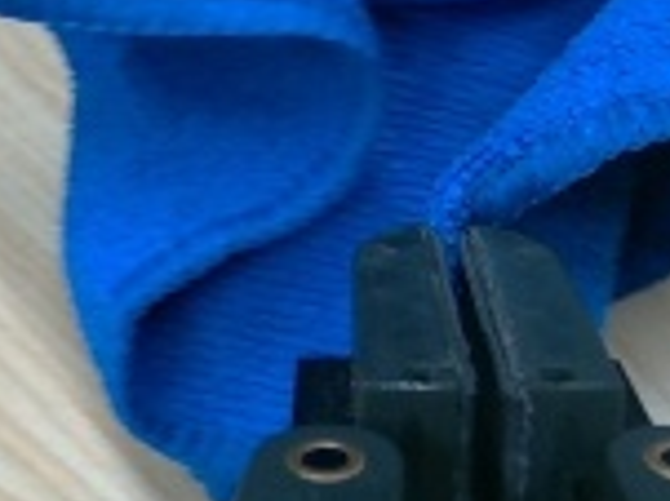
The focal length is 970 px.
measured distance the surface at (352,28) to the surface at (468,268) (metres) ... 0.031
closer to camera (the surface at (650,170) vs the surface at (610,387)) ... surface at (610,387)
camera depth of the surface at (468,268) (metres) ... 0.088
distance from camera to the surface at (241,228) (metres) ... 0.108
